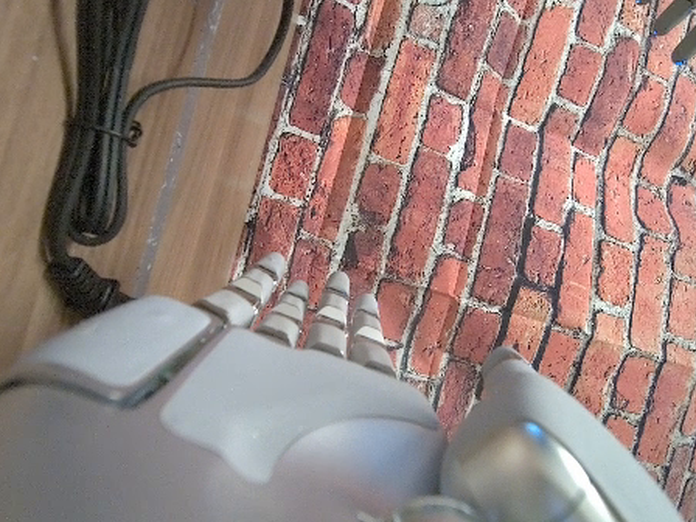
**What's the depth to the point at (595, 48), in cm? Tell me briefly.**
The distance from the camera to the point at (595, 48) is 59.4 centimeters.

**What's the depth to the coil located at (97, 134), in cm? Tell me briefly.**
The distance from the camera to the coil located at (97, 134) is 14.2 centimeters.

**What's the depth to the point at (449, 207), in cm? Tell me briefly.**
The distance from the camera to the point at (449, 207) is 55.0 centimeters.

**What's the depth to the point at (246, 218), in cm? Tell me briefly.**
The distance from the camera to the point at (246, 218) is 51.4 centimeters.

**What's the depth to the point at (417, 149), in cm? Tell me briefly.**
The distance from the camera to the point at (417, 149) is 54.7 centimeters.

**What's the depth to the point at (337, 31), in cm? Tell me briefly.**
The distance from the camera to the point at (337, 31) is 54.0 centimeters.

